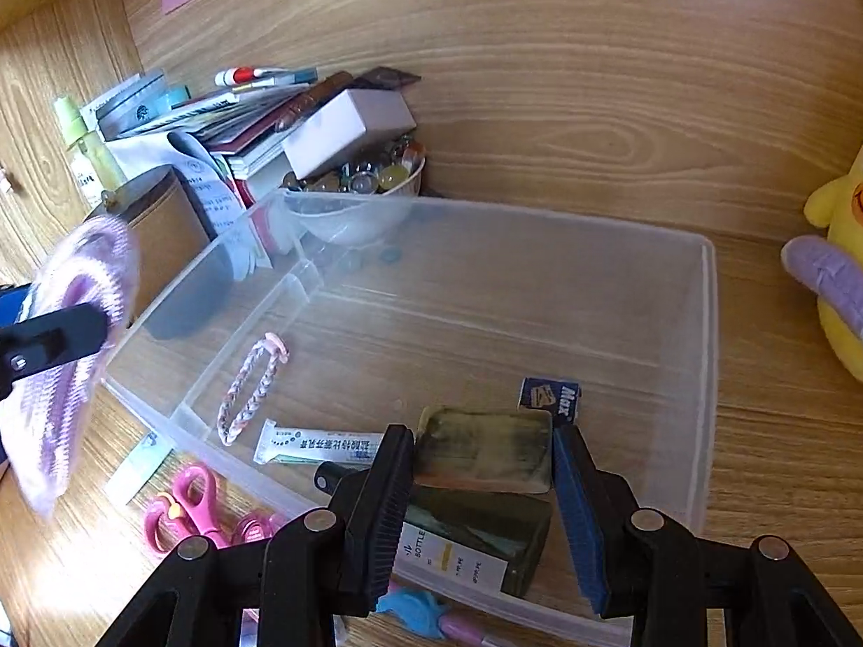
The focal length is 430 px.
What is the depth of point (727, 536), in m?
0.148
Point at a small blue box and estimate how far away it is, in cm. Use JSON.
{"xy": [551, 397], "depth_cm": 19.7}
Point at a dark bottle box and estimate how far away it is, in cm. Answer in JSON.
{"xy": [488, 527], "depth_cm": 13.0}
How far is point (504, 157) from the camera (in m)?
0.306
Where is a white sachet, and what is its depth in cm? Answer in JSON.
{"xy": [320, 443], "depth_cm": 18.8}
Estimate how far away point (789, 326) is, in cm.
21.8
